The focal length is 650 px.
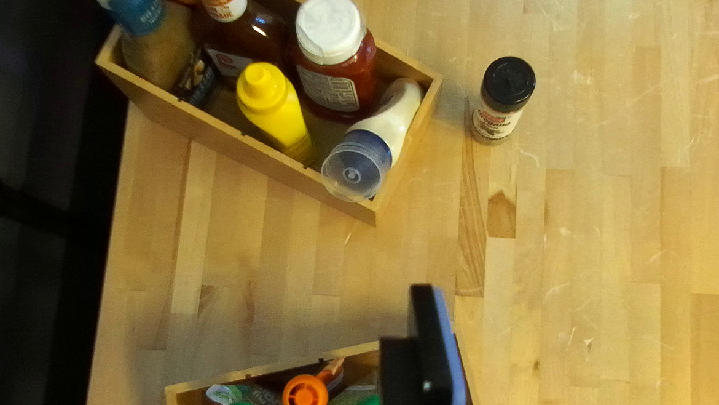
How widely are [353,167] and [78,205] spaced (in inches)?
19.45

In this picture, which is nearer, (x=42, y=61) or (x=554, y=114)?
(x=554, y=114)

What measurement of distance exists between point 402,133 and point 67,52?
1.729ft

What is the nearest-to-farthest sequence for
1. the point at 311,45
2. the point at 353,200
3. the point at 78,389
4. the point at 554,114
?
the point at 311,45 → the point at 353,200 → the point at 554,114 → the point at 78,389

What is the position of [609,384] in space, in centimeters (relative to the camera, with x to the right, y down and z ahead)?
(23.6, 17.2, 60.0)

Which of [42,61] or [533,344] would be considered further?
[42,61]

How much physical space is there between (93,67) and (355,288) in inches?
21.28

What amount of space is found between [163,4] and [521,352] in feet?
1.445

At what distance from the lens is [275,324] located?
0.630 metres

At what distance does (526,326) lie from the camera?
2.026 feet

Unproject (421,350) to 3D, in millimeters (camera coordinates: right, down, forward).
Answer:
(12, 28, 119)

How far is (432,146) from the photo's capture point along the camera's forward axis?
2.193 ft

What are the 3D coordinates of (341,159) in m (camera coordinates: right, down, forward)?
(-0.015, -0.036, 0.557)

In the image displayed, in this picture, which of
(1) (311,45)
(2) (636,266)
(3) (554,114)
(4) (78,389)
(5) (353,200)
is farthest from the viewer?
(4) (78,389)

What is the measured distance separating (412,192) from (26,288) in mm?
481

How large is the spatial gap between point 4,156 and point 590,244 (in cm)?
65.3

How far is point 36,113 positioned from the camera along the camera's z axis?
806 millimetres

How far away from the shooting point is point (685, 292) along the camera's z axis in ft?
2.031

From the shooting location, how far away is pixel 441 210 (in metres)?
0.651

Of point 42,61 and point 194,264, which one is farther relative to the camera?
point 42,61

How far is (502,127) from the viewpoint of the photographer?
61.9 cm

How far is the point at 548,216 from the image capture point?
0.645 meters

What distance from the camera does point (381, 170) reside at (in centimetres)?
55.0
